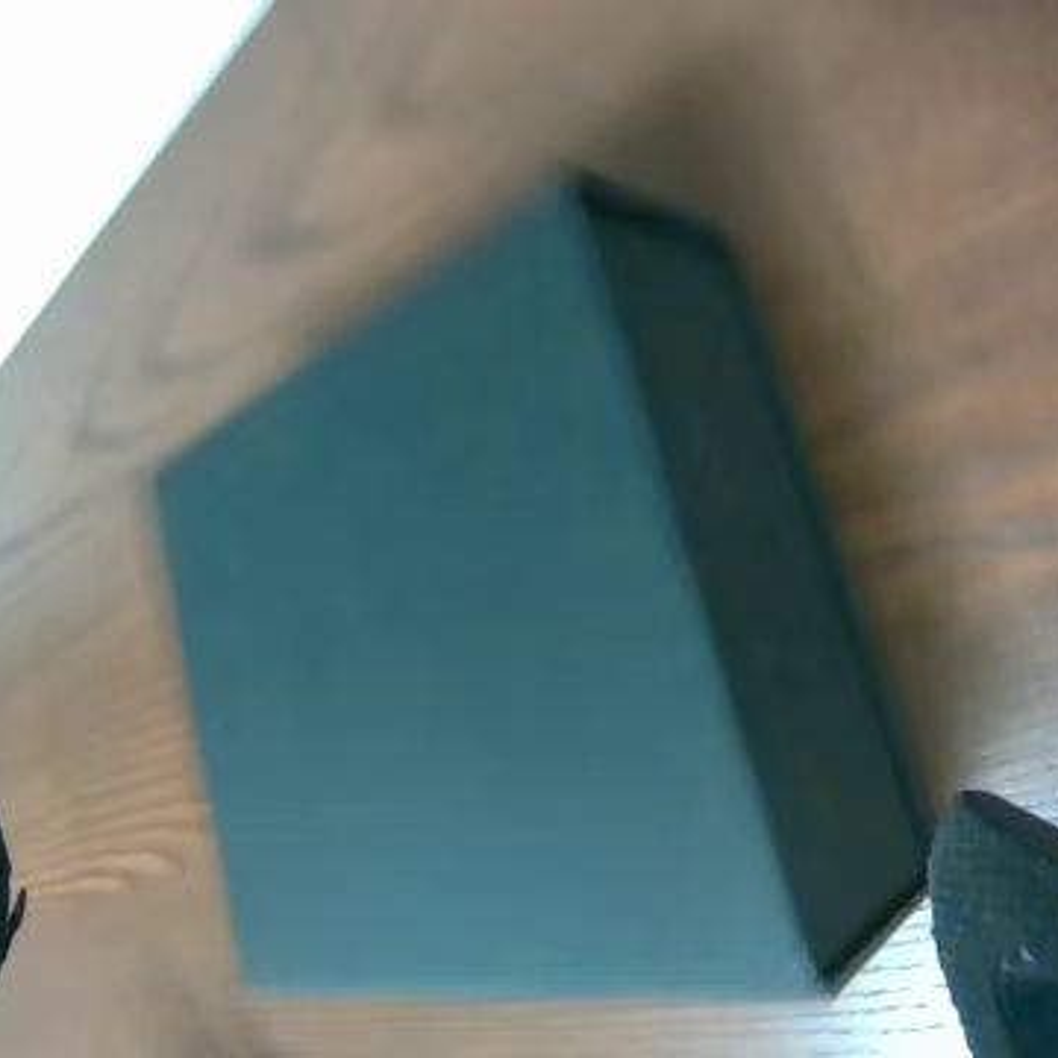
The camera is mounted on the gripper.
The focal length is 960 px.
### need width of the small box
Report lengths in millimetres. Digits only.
202

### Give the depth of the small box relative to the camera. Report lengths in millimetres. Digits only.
216

